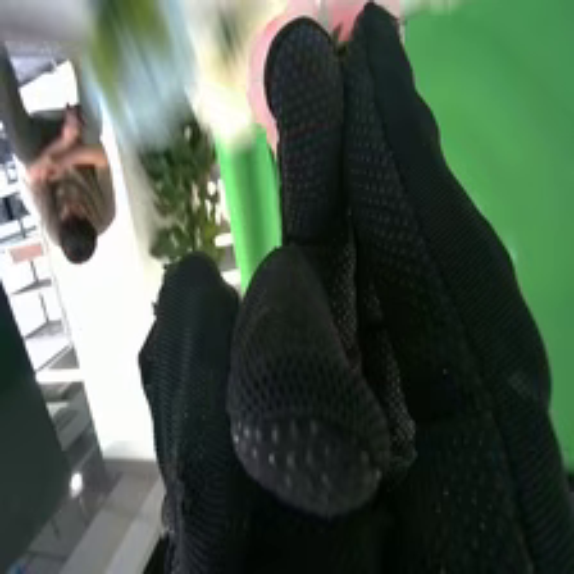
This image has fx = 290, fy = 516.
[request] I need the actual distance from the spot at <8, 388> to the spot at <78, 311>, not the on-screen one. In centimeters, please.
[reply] 277 centimetres
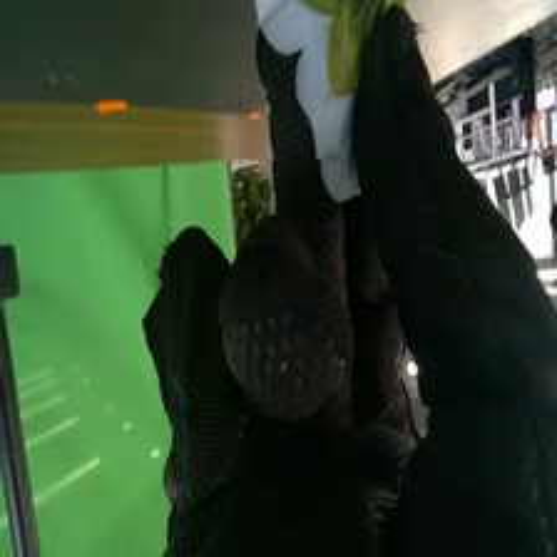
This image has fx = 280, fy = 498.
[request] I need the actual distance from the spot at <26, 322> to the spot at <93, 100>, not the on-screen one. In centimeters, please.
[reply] 95 centimetres
